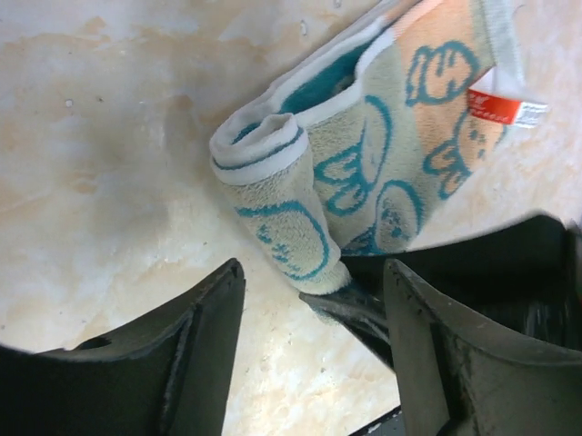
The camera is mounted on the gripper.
Q1. Is the point at <538, 37> less than 0.43 m out from the lens? True or false?
A1. true

Q2. I want to know how far the point at <274, 245> is from the camera. Report lengths in m.
A2. 0.168 m

Q3. Do you think the point at <247, 261> or the point at <114, 243> is closer to the camera?
A3. the point at <114, 243>

Q4. From where the camera is, is the point at <466, 328> the more distant one compared to the point at <255, 290>? True or false?
A4. false

Q5. Checking: how far is the point at <537, 325> from my camera right now? Report lengths in m.
A5. 0.132 m

Q6. What's the straight distance from the point at <274, 245> over to the point at <466, 328>? Report lengths in m.
A6. 0.098 m

